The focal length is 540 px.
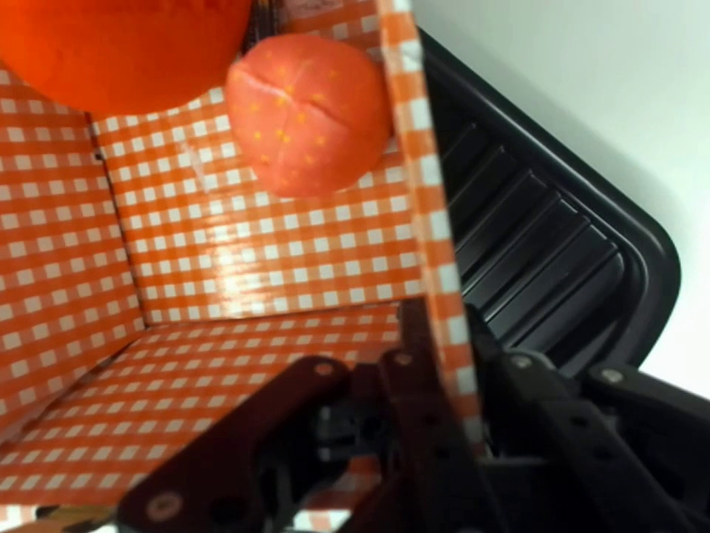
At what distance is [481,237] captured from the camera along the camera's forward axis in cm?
26.8

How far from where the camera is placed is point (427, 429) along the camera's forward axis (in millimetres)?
95

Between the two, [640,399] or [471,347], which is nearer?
[640,399]

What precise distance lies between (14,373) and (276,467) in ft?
0.48

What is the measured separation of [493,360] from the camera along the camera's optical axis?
12.9 centimetres

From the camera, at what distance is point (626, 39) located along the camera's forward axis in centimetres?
23.8

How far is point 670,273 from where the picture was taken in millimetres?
227

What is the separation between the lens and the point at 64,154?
0.22m

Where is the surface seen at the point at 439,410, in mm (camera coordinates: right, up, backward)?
(16, -27, -101)

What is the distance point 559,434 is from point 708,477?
0.03m

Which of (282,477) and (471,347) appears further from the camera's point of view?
(471,347)

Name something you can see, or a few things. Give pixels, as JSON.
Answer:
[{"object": "pink-red ball", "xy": [308, 115]}]

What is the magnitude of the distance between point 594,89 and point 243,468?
0.23m

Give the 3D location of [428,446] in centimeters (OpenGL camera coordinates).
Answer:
(1.2, -3.0, -9.1)

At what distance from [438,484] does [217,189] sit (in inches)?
6.92

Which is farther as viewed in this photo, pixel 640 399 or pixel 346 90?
pixel 346 90

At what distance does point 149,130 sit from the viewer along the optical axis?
23.0cm

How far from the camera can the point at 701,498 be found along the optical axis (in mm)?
104
